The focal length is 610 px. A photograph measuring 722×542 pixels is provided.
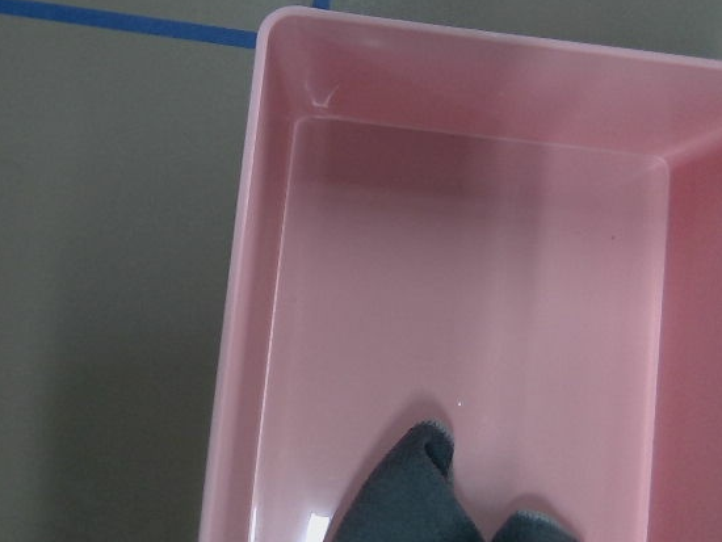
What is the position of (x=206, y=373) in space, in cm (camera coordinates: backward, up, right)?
(-33.6, -5.7, -8.6)

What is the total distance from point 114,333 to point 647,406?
304 millimetres

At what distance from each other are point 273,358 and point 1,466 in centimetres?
15.8

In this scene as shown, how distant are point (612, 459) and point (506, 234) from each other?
0.463 feet

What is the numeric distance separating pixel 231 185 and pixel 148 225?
0.169 ft

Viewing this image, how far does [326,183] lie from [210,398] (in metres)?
0.137

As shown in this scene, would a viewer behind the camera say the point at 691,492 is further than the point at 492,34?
Yes

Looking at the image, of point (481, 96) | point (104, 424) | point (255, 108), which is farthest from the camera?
point (104, 424)

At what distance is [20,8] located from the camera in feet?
1.138

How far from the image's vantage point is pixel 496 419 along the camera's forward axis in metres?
0.342

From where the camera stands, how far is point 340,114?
13.67 inches

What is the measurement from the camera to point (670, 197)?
360mm

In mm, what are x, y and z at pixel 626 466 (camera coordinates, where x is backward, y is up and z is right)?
(-345, -111, 150)

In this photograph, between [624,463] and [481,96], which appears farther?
[624,463]

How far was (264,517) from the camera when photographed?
33.0 cm

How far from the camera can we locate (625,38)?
1.208ft

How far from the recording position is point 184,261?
341 millimetres

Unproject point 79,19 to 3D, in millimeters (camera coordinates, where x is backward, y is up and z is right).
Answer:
(-348, 145, -162)

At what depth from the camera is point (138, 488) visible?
12.94 inches

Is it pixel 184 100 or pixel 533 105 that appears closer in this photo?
pixel 533 105

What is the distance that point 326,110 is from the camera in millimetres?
343

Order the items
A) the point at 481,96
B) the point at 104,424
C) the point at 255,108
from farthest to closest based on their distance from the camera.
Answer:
the point at 104,424 → the point at 481,96 → the point at 255,108

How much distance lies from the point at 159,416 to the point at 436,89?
0.229m
